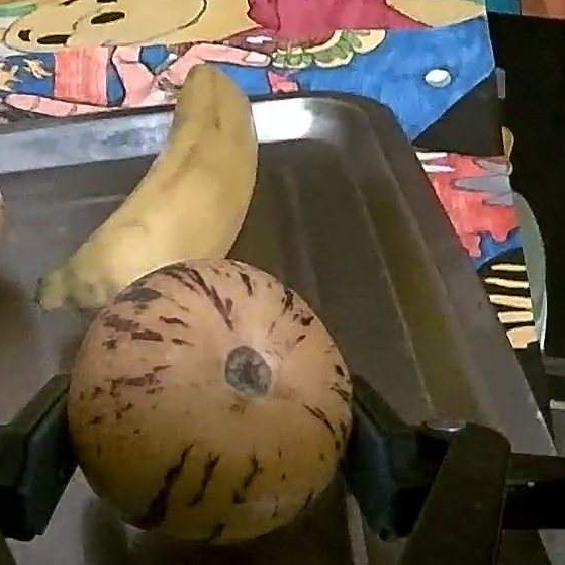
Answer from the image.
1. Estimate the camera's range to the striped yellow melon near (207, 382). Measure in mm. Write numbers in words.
One hundred eleven millimetres
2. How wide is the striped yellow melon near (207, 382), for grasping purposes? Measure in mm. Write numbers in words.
Forty-five millimetres
